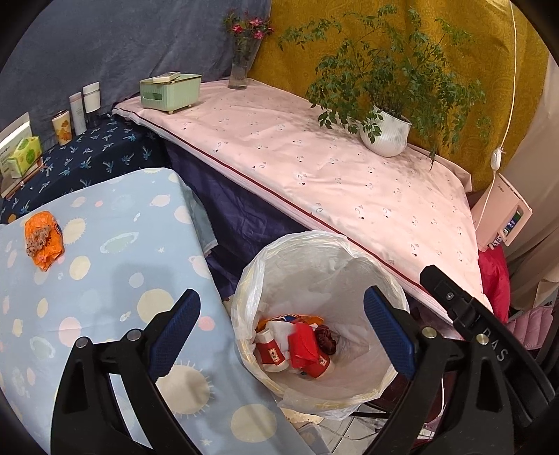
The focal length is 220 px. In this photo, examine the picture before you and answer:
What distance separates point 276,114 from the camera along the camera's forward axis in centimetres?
64.9

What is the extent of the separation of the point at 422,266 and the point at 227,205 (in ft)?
2.045

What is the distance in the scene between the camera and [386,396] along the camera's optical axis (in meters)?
0.384

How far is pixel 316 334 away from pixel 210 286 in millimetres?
235

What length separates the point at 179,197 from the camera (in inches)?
14.41

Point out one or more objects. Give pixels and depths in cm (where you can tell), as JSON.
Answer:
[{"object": "red envelope", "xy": [304, 345], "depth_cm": 34.3}, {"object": "orange wrapper", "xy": [42, 240]}, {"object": "dark red scrunchie", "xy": [327, 338], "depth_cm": 37.5}, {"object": "blue dotted tablecloth", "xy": [105, 263], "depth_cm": 23.9}, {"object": "trash bin", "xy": [349, 245], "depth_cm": 32.8}, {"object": "pink cloth", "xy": [332, 168], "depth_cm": 46.2}]

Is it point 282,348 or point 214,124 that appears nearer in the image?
point 282,348

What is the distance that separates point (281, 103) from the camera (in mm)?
777

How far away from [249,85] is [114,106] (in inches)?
27.70

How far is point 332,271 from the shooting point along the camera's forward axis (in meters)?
0.367

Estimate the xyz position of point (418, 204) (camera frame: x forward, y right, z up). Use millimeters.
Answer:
(444, 336, 54)

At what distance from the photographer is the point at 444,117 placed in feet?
1.481

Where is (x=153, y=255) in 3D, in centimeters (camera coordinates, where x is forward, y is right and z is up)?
(27.1, -18.3, -4.1)

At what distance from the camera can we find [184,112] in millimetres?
566

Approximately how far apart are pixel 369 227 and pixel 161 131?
564 mm

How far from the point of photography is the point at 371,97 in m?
0.552

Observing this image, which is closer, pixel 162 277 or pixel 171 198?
pixel 162 277

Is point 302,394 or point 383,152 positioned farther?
point 383,152
